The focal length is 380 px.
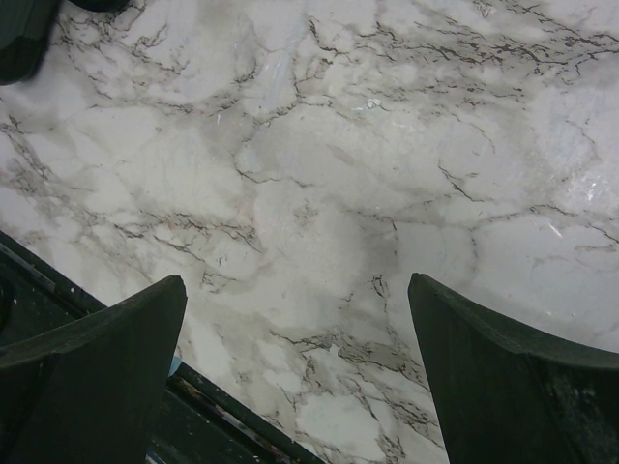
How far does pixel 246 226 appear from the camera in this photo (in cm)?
24.8

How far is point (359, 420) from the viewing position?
231mm

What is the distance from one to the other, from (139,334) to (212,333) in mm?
165

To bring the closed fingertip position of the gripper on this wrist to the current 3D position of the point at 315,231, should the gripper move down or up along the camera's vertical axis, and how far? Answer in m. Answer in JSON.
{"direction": "up", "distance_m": 0.021}

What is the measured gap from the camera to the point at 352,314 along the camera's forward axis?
226mm

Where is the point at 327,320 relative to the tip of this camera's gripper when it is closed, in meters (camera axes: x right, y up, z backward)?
(0.015, -0.033, -0.084)

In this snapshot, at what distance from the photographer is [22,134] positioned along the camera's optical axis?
32.3 cm

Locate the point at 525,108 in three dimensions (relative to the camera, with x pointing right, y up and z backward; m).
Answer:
(0.104, 0.061, -0.182)

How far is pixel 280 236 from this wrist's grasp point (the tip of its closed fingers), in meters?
0.09

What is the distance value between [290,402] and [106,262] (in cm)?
18.1

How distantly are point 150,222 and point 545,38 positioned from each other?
26.4 centimetres

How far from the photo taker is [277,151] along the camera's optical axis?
0.769ft

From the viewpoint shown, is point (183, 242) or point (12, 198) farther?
point (12, 198)

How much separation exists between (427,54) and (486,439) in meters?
0.18

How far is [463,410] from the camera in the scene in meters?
0.10

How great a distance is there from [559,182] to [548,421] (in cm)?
15.3

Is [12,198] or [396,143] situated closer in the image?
[396,143]

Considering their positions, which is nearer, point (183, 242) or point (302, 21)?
point (302, 21)

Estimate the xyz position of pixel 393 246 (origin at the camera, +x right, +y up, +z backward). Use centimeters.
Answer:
(4.5, -0.7, -21.3)

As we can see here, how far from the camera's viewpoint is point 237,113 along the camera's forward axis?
24.2 centimetres

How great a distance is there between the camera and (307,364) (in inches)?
9.49

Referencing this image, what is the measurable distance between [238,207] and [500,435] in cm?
20.1

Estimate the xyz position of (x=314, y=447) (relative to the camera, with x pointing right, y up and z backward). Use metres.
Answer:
(0.002, -0.138, -0.245)

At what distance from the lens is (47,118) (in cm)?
31.0

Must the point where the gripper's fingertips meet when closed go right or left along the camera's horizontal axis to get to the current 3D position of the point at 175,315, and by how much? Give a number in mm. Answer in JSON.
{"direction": "left", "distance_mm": 43}

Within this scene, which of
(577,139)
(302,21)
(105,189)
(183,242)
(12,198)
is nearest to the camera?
(577,139)

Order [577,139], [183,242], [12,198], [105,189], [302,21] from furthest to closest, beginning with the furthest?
[12,198]
[105,189]
[183,242]
[302,21]
[577,139]
